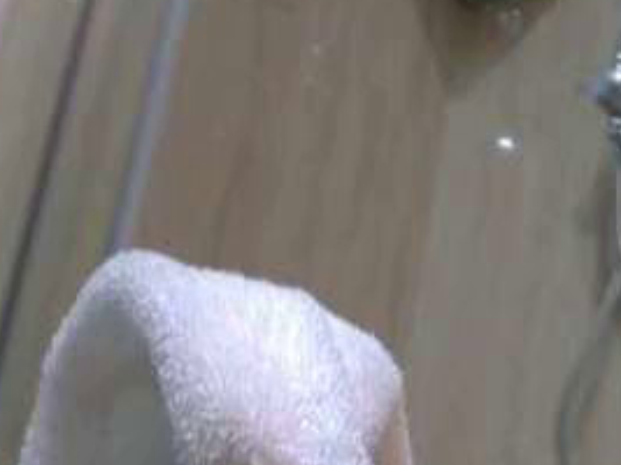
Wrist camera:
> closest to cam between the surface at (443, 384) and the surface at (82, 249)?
the surface at (82, 249)
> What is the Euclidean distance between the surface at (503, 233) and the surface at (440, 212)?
14 cm
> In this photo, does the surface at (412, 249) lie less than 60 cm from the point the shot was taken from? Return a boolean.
false
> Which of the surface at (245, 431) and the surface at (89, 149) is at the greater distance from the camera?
the surface at (89, 149)
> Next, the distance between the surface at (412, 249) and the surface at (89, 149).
91 cm
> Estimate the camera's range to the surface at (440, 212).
141 cm
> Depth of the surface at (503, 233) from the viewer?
130 cm
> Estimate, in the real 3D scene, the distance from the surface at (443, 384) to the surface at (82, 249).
87 cm
